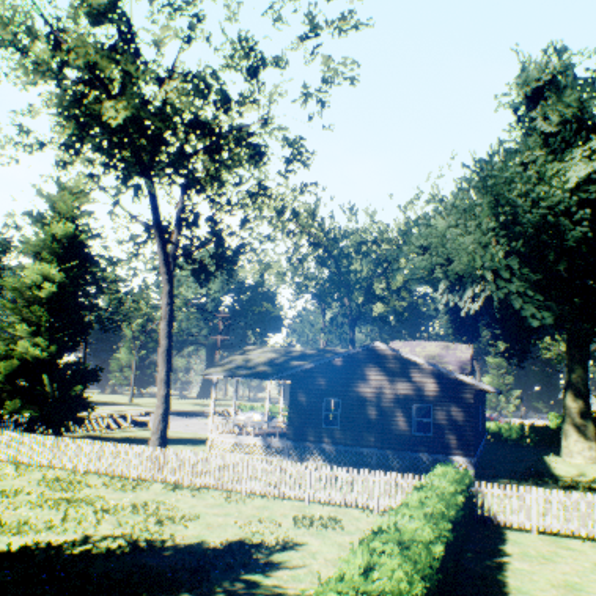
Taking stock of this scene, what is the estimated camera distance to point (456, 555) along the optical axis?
34.0ft

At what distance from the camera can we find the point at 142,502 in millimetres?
17242

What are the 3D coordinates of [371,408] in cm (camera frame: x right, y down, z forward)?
(412, 595, 2690)

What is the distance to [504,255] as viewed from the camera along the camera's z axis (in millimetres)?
31286

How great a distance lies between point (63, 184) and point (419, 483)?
29.4m

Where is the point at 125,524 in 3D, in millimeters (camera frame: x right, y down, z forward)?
(-4749, 6348, 14593)

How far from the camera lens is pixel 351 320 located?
49423 mm

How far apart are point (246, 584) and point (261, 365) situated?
20925mm

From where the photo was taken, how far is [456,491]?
12490mm

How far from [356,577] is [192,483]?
47.8 feet

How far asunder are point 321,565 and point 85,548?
18.2ft

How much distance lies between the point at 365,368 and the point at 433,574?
66.2 feet

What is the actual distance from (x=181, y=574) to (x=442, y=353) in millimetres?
60003

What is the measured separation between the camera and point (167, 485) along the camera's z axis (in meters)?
20.1

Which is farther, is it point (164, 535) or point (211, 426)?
point (211, 426)

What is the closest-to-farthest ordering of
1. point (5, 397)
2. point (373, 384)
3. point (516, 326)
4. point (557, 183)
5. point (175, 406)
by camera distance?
point (557, 183)
point (373, 384)
point (5, 397)
point (516, 326)
point (175, 406)

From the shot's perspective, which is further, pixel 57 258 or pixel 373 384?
pixel 57 258

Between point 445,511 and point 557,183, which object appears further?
point 557,183

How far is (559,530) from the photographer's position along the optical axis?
15447 millimetres

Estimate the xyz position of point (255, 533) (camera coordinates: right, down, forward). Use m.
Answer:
(-1.09, 6.53, 14.08)

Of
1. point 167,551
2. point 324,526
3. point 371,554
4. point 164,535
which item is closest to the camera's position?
point 371,554

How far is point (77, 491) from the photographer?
18.5m

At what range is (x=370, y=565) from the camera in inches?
267
